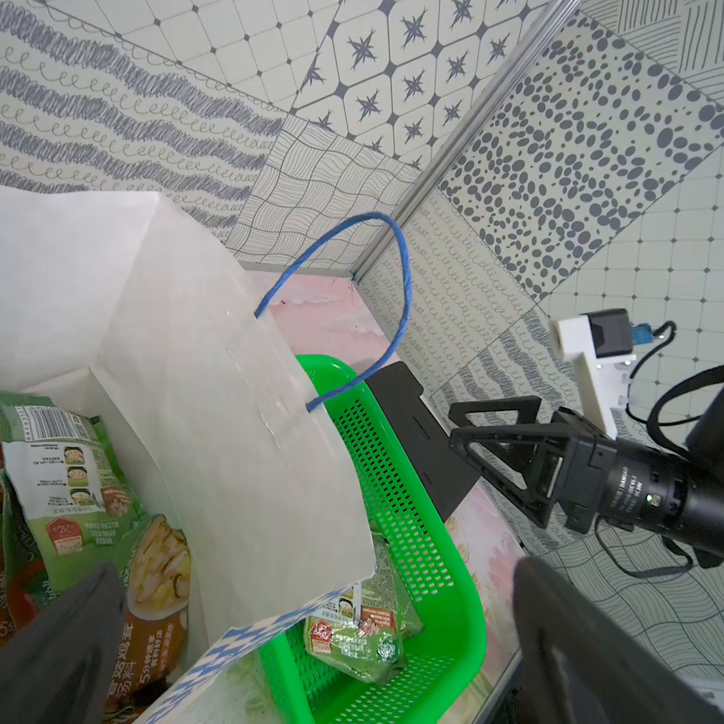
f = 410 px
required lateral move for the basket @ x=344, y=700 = right
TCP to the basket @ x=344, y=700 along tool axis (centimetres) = 15.4
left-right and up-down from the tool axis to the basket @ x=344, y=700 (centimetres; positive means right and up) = 2.6, -38.8
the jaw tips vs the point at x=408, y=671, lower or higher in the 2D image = higher
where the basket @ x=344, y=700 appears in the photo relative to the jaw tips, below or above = below
